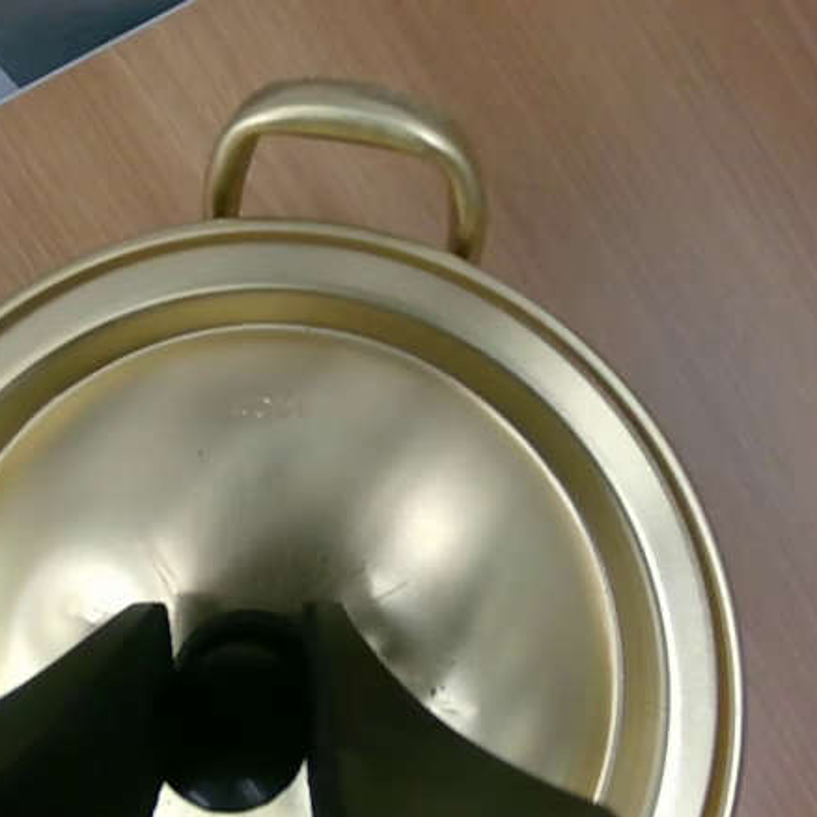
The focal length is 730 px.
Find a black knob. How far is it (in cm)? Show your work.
Pixel: (235, 726)
Edge pixels: (234, 612), (234, 812)
Size in pixels = 812 - 612 = 200 px
Physical size ≈ 3.1 cm
Depth = focal length * physical size / size in pixels = 730 * 3.1 / 200 = 11.3 cm
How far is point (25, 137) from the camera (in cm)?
22.2
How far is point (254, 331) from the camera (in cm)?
14.4
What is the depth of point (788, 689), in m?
0.205
